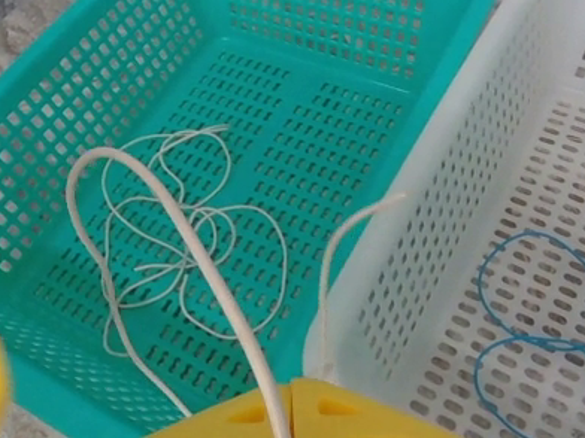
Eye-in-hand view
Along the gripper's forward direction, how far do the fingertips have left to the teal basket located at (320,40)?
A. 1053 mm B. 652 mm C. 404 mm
C.
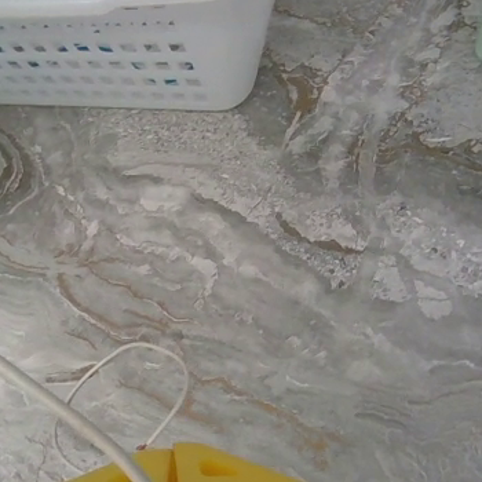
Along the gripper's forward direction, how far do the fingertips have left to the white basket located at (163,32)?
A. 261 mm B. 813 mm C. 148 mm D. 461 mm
C.
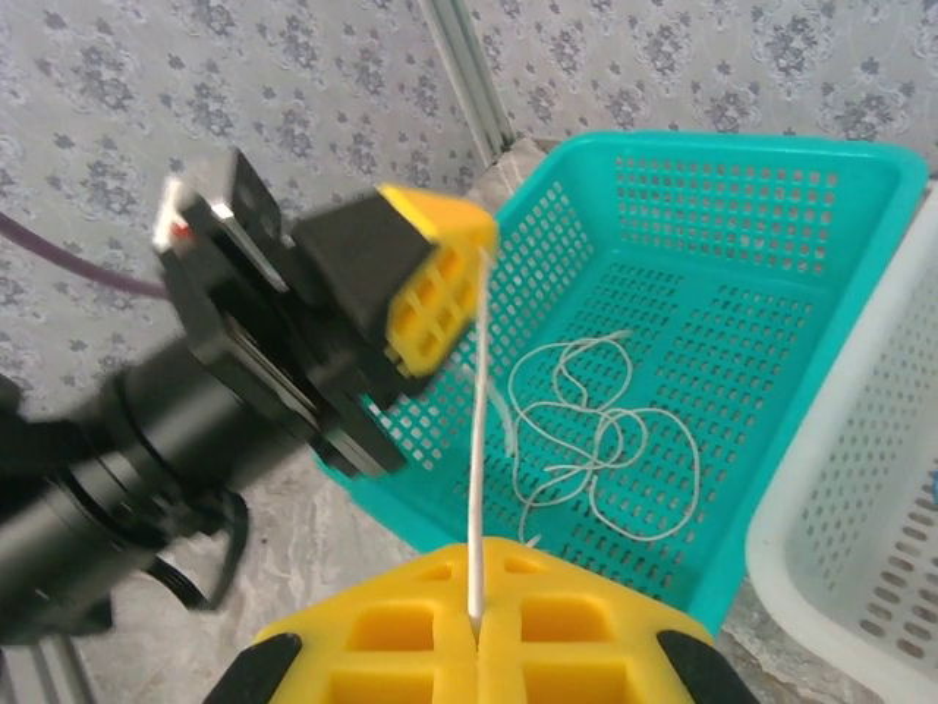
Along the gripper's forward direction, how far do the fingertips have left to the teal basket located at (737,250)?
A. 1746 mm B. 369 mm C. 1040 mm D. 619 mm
B.
